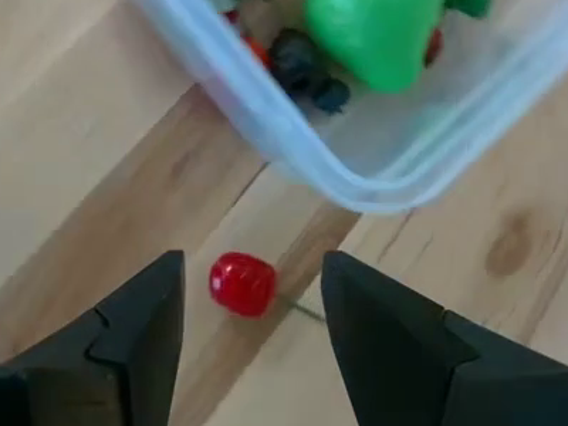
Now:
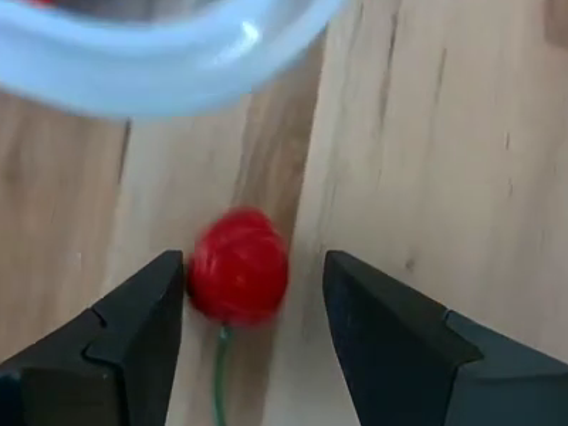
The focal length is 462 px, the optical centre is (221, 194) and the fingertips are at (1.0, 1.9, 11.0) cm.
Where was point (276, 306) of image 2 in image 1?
[260, 315]
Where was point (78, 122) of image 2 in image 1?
[231, 157]
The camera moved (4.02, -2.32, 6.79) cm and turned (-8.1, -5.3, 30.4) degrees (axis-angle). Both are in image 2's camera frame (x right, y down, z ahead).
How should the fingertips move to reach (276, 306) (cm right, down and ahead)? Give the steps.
In image 1: (260, 315)
Lens distortion: small
With the camera's turn undone = (260, 315) rotated by (8.1, 5.3, -30.4) degrees = (339, 205)
Disparity in y = 205 - 306 = -101 px
Pixels from centre = 205 - 194 = 11 px
Depth = (focal length * move down - pixels from centre * move ahead) / disparity = (462 * (-2.32) - 11 * 6.79) / (-101) = (-1071.84 - 74.69) / (-101) = -1146.53 / (-101) = 11.4 cm
Right of the camera = (x - centre x) * depth / focal length = (276 - 221) * 11.4 / 462 = 1.4 cm
Down from the camera = (y - centre y) * depth / focal length = (306 - 194) * 11.4 / 462 = 2.8 cm
From the fingertips = (right, down, depth) - fingertips = (1.4, 2.8, 11.4) - (1.0, 1.9, 11.0) = (0.4, 0.9, 0.4) cm
Between the fingers? yes
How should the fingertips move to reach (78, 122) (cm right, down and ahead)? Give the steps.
In image 1: (231, 157)
Lens distortion: small
With the camera's turn undone = (231, 157) rotated by (8.1, 5.3, -30.4) degrees = (235, 82)
Disparity in x = 235 - 78 = 157 px
Pixels from centre = 235 - 221 = 14 px
Depth = (focal length * move right - pixels from centre * move ahead) / disparity = (462 * 4.02 - 14 * 6.79) / 157 = (1857.24 - 95.06) / 157 = 1762.18 / 157 = 11.2 cm
Right of the camera = (x - centre x) * depth / focal length = (78 - 221) * 11.2 / 462 = -3.5 cm
Down from the camera = (y - centre y) * depth / focal length = (122 - 194) * 11.2 / 462 = -1.7 cm
From the fingertips = (right, down, depth) - fingertips = (-3.5, -1.7, 11.2) - (1.0, 1.9, 11.0) = (-4.5, -3.6, 0.2) cm
Between the fingers? no
